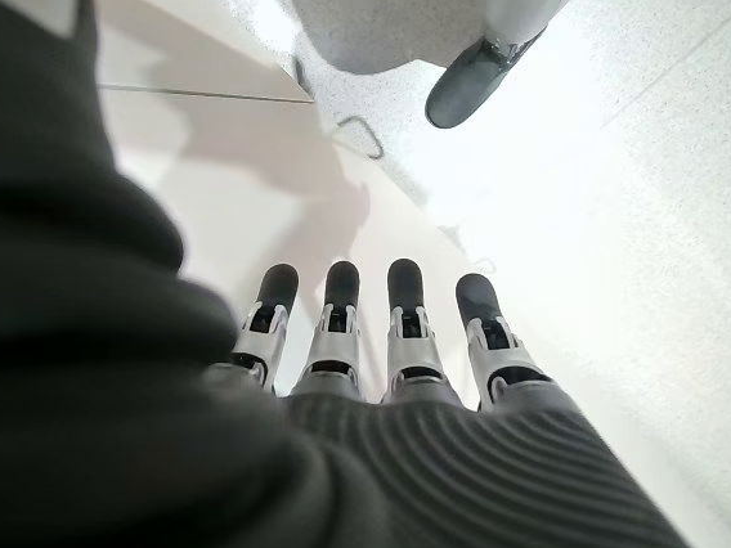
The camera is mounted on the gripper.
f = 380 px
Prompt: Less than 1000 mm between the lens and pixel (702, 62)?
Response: Yes

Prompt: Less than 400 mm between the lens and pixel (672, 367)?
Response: No

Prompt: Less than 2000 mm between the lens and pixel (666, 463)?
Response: Yes

